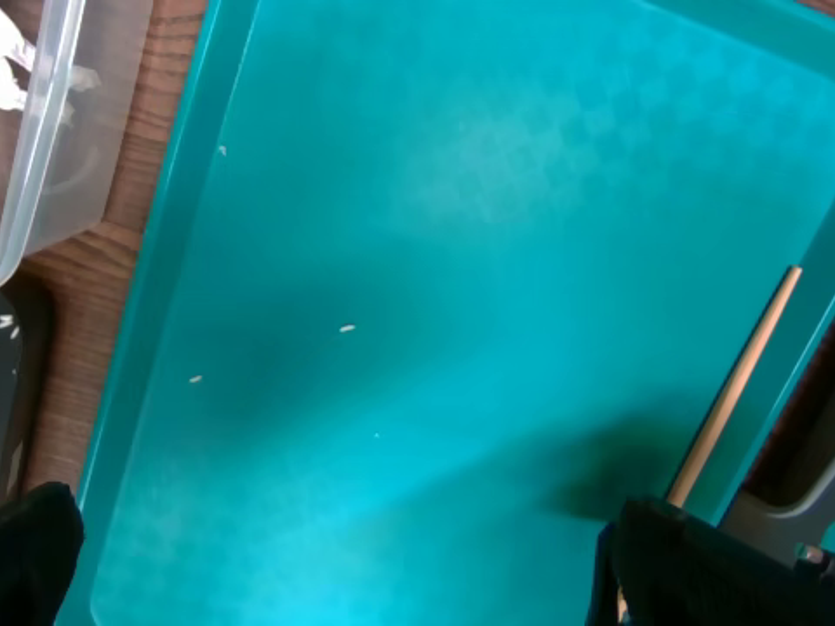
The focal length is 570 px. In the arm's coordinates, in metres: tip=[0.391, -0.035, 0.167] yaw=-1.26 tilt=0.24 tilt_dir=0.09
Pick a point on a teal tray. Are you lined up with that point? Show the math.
Teal tray: at (500, 192)
Spot straight below the gripper: (327, 308)
Gap right in the image ≈ 0.077 m
Gap up in the image ≈ 0.053 m
Image right, in the arm's axes = (cos(yaw), sin(yaw)) = (cos(-1.26), sin(-1.26)) = (0.306, -0.952)
Image up, in the arm's axes = (-sin(yaw), cos(yaw)) = (0.952, 0.306)
Move = gap right * image right + gap up * image up = 0.077 * (0.306, -0.952) + 0.053 * (0.952, 0.306) = (0.074, -0.057) m
Target = tip + move = (0.391, -0.035) + (0.074, -0.057) = (0.465, -0.092) m
Distance to move = sqrt(0.074^2 + (-0.057)^2) = 0.093 m
Lined up (within 0.02 m)? 0.093 >= 0.02, so no
